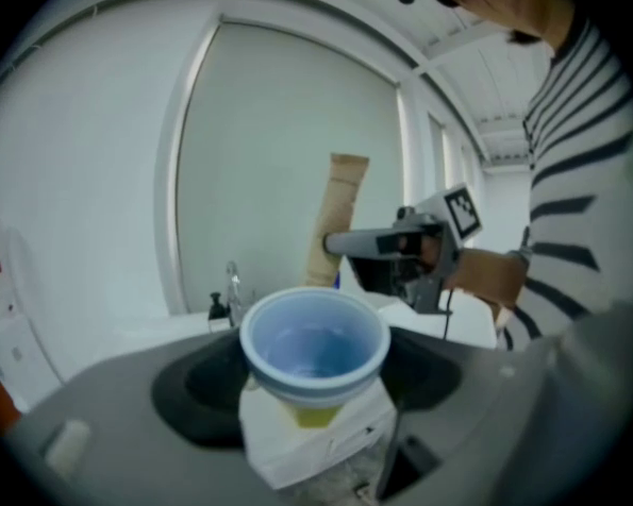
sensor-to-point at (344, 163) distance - 17cm
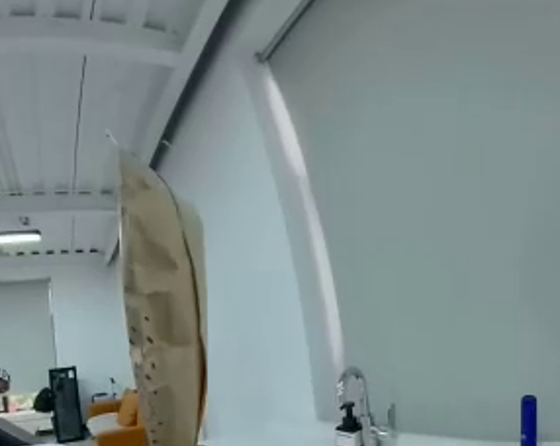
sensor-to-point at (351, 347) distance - 106cm
